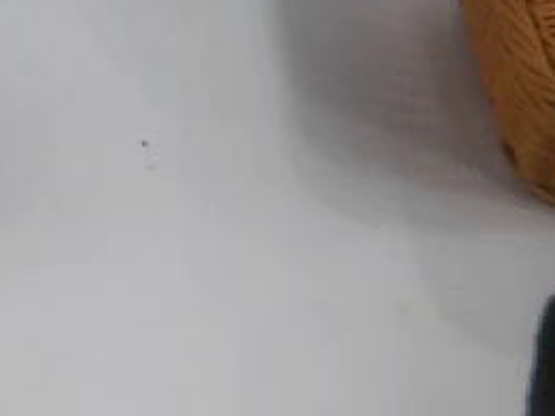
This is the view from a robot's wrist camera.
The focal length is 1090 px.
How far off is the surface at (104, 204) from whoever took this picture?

0.434 meters

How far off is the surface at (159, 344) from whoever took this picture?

0.402 meters

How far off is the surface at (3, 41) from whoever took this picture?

0.476 meters

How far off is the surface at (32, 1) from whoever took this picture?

0.493 meters

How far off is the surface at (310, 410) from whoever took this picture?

0.397 meters

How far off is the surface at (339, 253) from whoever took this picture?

0.438 meters

